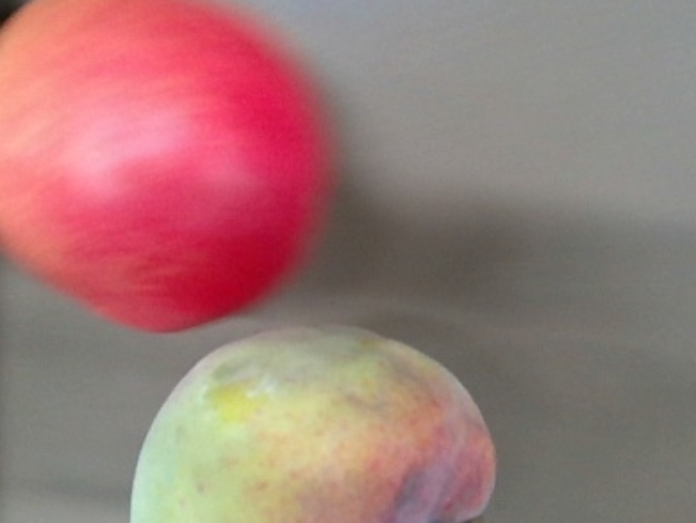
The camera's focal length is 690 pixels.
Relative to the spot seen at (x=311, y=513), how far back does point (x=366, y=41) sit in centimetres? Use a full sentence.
Depth-wise, point (x=366, y=41) exceeds the spot seen at (x=311, y=513) by 7.9 centimeters.
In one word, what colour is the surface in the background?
Gray
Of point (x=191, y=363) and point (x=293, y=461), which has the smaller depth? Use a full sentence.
Between point (x=293, y=461) and point (x=191, y=363), the nearer to the camera turns out to be point (x=293, y=461).
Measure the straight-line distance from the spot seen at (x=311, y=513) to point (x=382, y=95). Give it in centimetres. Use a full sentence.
The vector from the spot seen at (x=311, y=513) to point (x=382, y=95) has a length of 12.4 centimeters.
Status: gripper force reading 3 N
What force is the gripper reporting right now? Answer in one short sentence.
The gripper is reporting a force of 3 N.
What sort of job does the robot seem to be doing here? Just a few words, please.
Handling or picking up fruit
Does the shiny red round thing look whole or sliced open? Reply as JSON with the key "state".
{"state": "whole"}
